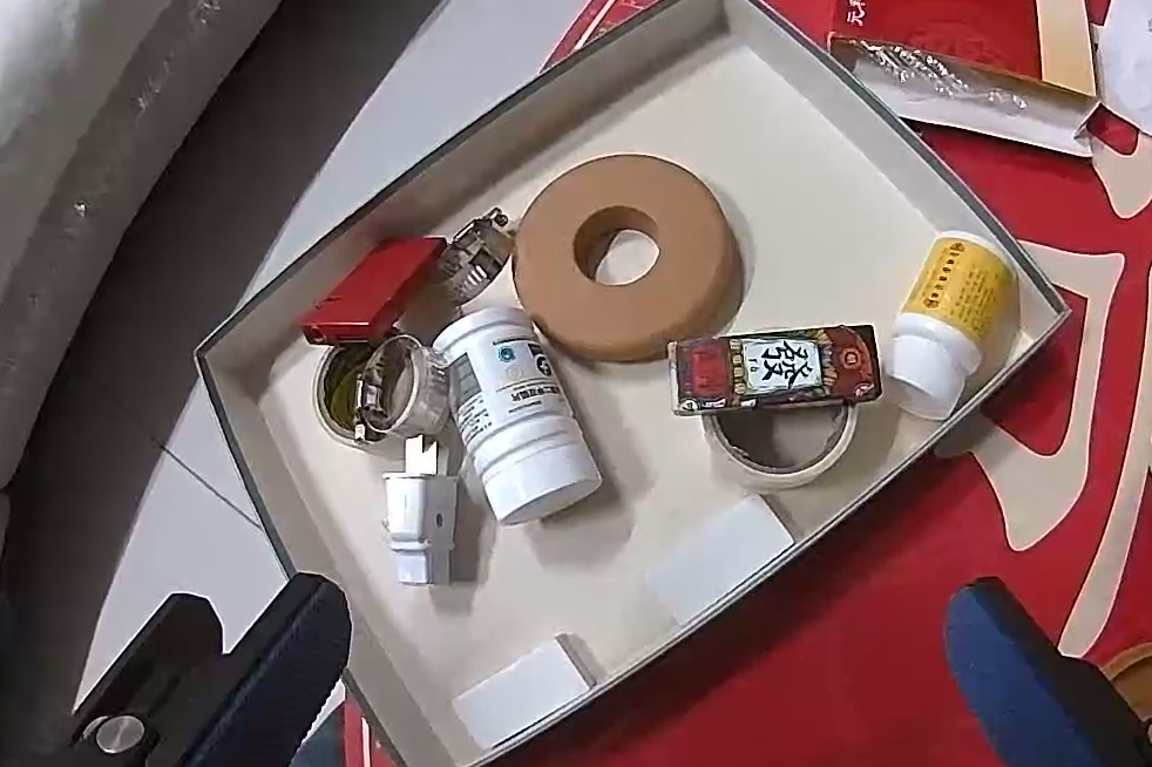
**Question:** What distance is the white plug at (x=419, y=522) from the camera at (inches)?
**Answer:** Around 9.4 inches.

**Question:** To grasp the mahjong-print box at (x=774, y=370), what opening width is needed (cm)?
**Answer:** Around 2.5 centimetres.

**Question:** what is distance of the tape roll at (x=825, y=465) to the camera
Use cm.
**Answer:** Around 22.7 centimetres.

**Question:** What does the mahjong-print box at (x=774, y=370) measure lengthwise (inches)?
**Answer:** Around 2.6 inches.

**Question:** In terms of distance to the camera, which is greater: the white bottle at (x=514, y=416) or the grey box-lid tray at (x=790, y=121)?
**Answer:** The grey box-lid tray.

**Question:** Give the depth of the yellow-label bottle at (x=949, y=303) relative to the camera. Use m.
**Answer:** Around 0.229 metres.

